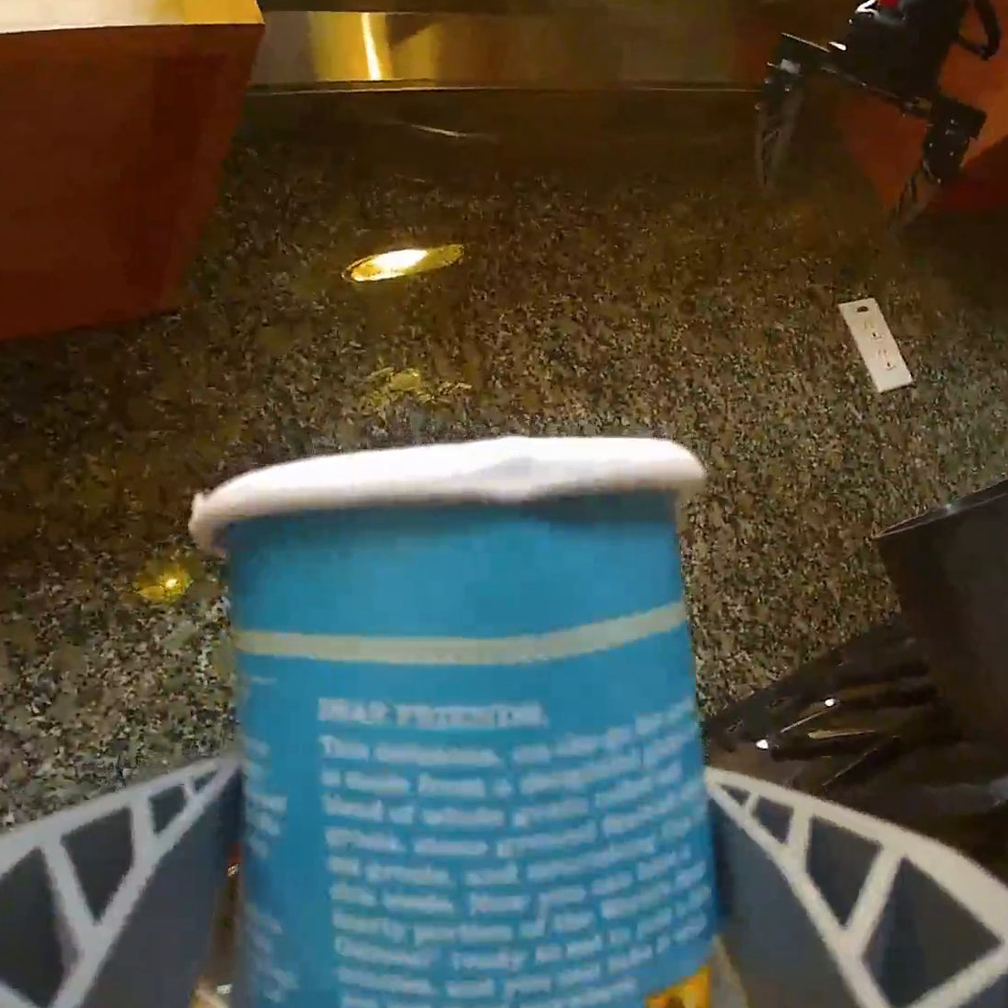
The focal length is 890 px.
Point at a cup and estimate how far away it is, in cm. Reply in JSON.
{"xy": [470, 831], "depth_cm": 8.7}
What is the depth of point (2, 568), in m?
0.546
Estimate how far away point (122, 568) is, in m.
0.578
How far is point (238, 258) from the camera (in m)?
0.678
